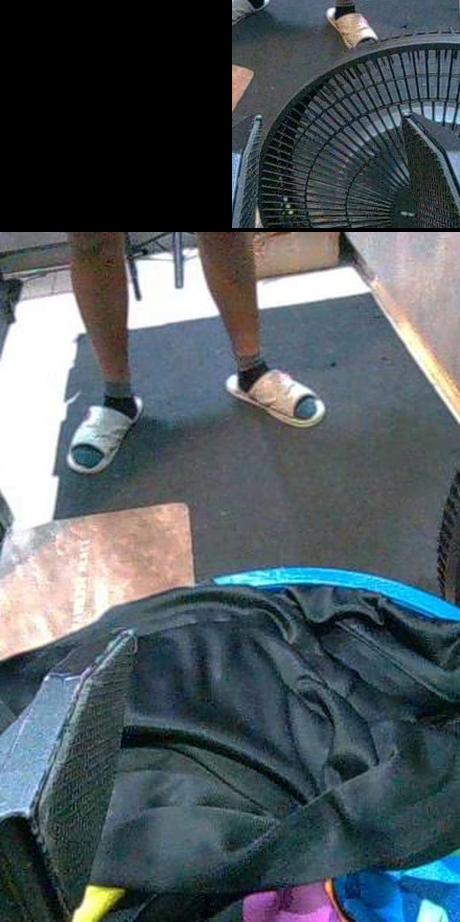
What's the distance to the point at (x=351, y=92) from the camera position? Use a full sentence.
Answer: Seen from the camera, the point at (x=351, y=92) lies at a depth of 37.1 centimetres.
What's the distance to the point at (x=278, y=207) from the camera position? Use a full sentence.
Answer: Seen from the camera, the point at (x=278, y=207) lies at a depth of 44.1 centimetres.
What's the distance to the point at (x=336, y=227) from the camera position? Use a full sentence.
Answer: Seen from the camera, the point at (x=336, y=227) lies at a depth of 44.8 centimetres.
What's the distance to the point at (x=432, y=197) from the camera position? Use a full sentence.
Answer: Seen from the camera, the point at (x=432, y=197) lies at a depth of 9.7 centimetres.
What's the distance to the point at (x=235, y=96) from the camera position? Use a full sentence.
Answer: Seen from the camera, the point at (x=235, y=96) lies at a depth of 110.6 centimetres.
What's the distance to the point at (x=255, y=83) from the camera position? Use a full sentence.
Answer: Seen from the camera, the point at (x=255, y=83) lies at a depth of 115.5 centimetres.
How distant is the point at (x=432, y=197) from the point at (x=235, y=96)? Reply in plain English.
Answer: Straight-line distance, the point at (x=235, y=96) to the point at (x=432, y=197): 105.7 centimetres.
